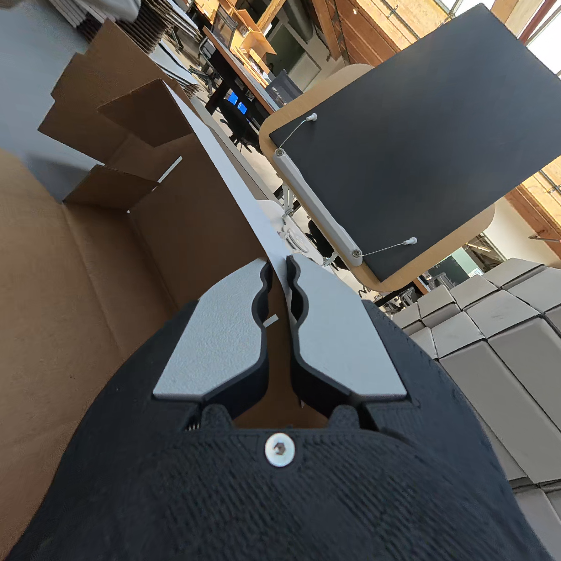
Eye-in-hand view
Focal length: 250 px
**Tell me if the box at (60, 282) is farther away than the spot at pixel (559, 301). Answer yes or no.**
no

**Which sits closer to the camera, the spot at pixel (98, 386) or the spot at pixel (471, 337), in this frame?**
the spot at pixel (98, 386)

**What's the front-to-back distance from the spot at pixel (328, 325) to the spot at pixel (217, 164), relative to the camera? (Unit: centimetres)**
approx. 6.4 cm

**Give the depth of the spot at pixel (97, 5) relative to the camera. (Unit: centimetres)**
approx. 11.3 cm

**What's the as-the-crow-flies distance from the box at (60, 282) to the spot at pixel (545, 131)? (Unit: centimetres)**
approx. 63.1 cm

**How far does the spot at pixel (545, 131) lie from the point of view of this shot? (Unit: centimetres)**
approx. 38.4 cm

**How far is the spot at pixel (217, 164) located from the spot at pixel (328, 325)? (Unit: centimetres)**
approx. 11.9 cm

